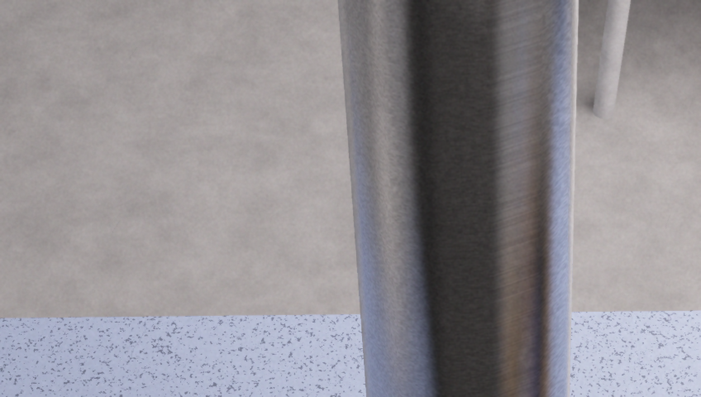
[request] Could you work out the distance between the spot at pixel (347, 292) and the spot at pixel (555, 52)? [centimeters]
[reply] 167.2 centimetres
[request] Is the spot at pixel (253, 115) nearer to the camera than the spot at pixel (555, 52), or the other way round?
[reply] the spot at pixel (555, 52)
[request] Which is at a greater distance from the camera, the spot at pixel (557, 92) or the spot at pixel (347, 292)?
[reply] the spot at pixel (347, 292)
[request] Would you say the spot at pixel (453, 255) lies more than 100 centimetres from where the camera is? True or false?
[reply] false
